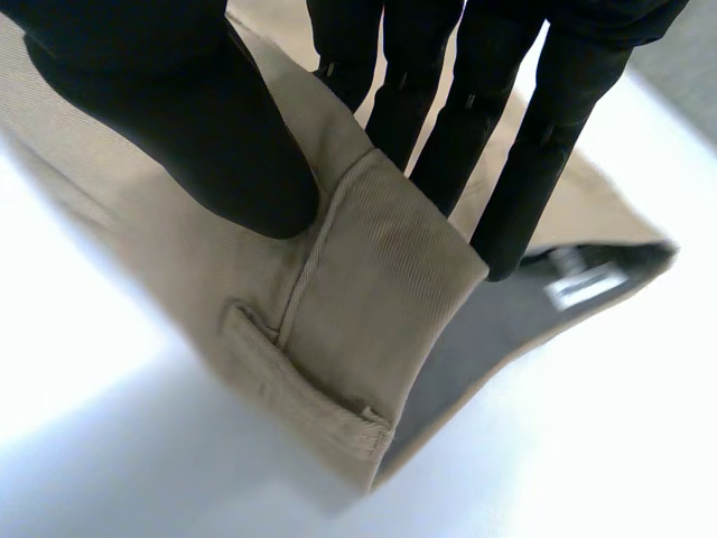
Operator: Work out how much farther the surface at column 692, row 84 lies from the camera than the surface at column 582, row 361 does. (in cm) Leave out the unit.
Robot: 33.9
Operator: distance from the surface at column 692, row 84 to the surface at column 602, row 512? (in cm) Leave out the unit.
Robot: 62.6
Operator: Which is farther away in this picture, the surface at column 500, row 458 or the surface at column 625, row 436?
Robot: surface at column 625, row 436
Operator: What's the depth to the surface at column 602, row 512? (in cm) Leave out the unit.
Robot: 19.4
